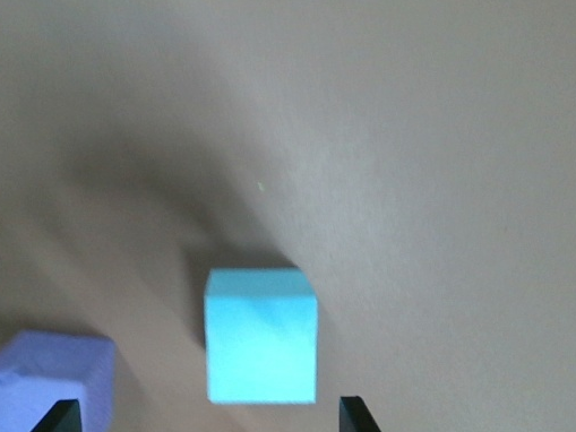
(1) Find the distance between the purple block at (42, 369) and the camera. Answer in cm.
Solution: Approx. 25.2 cm
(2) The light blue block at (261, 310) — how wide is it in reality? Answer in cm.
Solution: Approx. 5.8 cm
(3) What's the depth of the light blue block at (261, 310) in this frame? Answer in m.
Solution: Approx. 0.228 m
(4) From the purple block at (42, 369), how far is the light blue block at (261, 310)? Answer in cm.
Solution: Approx. 13.4 cm
